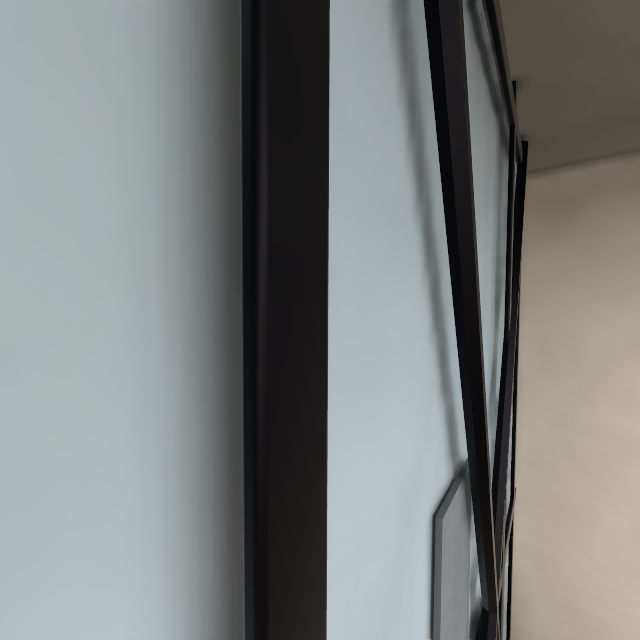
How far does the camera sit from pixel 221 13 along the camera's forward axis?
0.491ft

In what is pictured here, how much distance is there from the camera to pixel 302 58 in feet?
0.443

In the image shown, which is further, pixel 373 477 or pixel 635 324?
pixel 635 324

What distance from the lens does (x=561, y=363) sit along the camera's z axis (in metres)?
1.472

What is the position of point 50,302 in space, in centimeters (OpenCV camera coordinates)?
(-8.9, -0.6, 10.1)

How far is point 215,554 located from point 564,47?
1241 millimetres

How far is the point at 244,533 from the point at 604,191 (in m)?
1.912

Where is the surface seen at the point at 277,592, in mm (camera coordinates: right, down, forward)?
(-18, 117, 131)

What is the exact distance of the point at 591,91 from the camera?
947mm

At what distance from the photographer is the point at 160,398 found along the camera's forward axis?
0.131 meters

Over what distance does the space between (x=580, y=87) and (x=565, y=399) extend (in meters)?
1.271

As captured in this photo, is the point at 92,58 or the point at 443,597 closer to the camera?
the point at 92,58

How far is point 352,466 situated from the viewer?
0.869 ft

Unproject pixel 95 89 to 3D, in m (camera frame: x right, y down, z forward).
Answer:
(-0.080, -0.082, 0.109)

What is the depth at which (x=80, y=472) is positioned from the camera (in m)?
0.109

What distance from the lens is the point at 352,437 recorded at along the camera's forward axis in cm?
26.4

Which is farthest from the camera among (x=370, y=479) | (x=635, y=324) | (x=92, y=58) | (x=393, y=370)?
(x=635, y=324)

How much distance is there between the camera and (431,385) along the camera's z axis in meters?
0.444

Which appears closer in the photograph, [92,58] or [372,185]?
[92,58]

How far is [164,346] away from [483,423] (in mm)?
508

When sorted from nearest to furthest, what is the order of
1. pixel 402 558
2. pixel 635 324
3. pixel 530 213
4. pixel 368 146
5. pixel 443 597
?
pixel 368 146 < pixel 402 558 < pixel 443 597 < pixel 635 324 < pixel 530 213

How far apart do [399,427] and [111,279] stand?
0.320 metres

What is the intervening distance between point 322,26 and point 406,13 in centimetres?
28.6
